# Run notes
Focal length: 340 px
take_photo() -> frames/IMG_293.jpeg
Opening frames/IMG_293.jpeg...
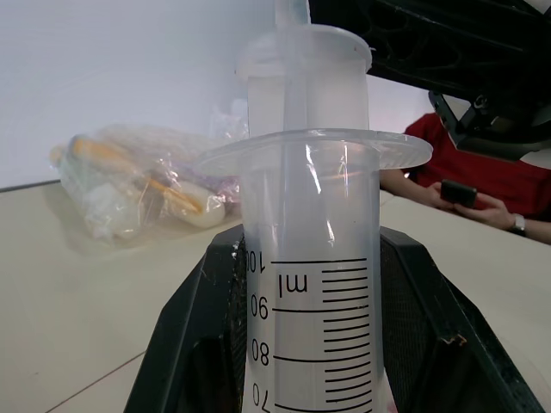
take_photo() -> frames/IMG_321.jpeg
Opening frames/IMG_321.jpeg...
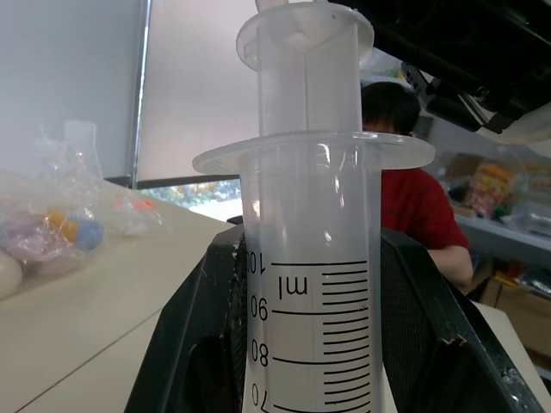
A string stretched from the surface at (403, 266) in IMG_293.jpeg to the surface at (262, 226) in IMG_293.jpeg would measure 3.2 centimeters.
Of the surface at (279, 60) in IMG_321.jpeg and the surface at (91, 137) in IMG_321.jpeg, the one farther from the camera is the surface at (91, 137) in IMG_321.jpeg.
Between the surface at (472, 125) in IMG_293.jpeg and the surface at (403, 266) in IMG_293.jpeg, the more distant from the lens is the surface at (472, 125) in IMG_293.jpeg.
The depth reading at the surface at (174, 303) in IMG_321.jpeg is 6.6 centimeters.
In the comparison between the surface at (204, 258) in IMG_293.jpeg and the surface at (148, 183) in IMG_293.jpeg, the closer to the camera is the surface at (204, 258) in IMG_293.jpeg.
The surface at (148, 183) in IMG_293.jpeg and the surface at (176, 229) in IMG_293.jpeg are 6.3 centimeters apart.
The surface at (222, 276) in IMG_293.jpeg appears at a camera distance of 7.0 centimeters.
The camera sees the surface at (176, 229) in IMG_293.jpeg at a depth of 39.7 centimeters.
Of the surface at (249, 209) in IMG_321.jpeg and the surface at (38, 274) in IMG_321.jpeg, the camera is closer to the surface at (249, 209) in IMG_321.jpeg.
